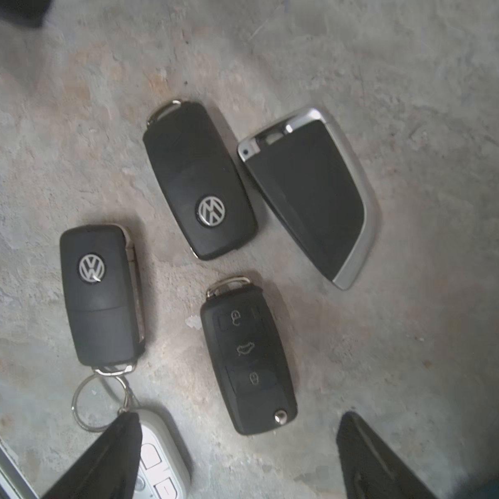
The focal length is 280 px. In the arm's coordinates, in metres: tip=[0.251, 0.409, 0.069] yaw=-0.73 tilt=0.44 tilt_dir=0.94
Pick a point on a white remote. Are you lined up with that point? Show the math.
White remote: pixel (159, 464)
Where the gripper would land: (243, 373)
Error right in the picture ≈ -0.045 m
Error up in the picture ≈ -0.052 m
Picture right, in the arm's axes = (cos(yaw), sin(yaw)) = (cos(-0.73), sin(-0.73)) = (0.745, -0.667)
Picture up, in the arm's axes = (-sin(yaw), cos(yaw)) = (0.667, 0.745)
Move = error right × picture right + error up × picture up = -0.045 × (0.745, -0.667) + (-0.052) × (0.667, 0.745) = (-0.068, -0.009) m
New position = tip + move = (0.251, 0.409) + (-0.068, -0.009) = (0.183, 0.400) m
Distance to move = √((-0.068)² + (-0.009)²) = 0.069 m
Lined up (within 0.02 m)? 0.069 ≥ 0.02, so no
